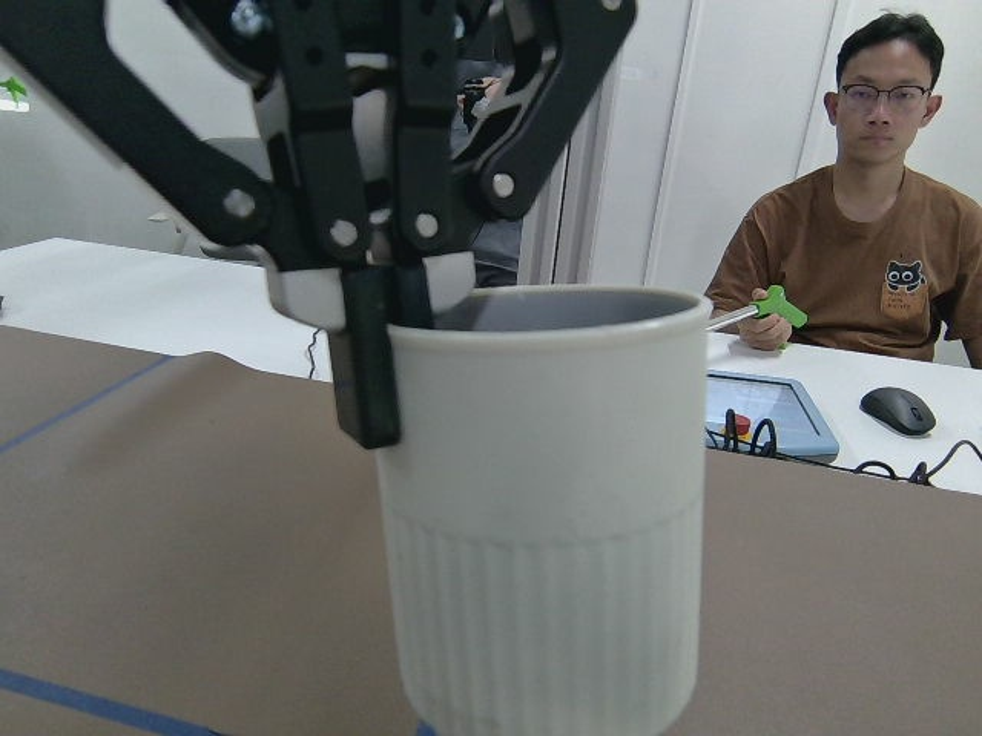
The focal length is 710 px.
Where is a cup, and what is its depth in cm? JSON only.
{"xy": [540, 482], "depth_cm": 14.5}
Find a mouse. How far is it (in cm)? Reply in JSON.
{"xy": [901, 410], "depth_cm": 97.9}
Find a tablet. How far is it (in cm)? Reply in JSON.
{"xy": [758, 397], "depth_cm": 96.4}
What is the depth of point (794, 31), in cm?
218.1
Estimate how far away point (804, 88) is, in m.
2.235
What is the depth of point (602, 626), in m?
0.153
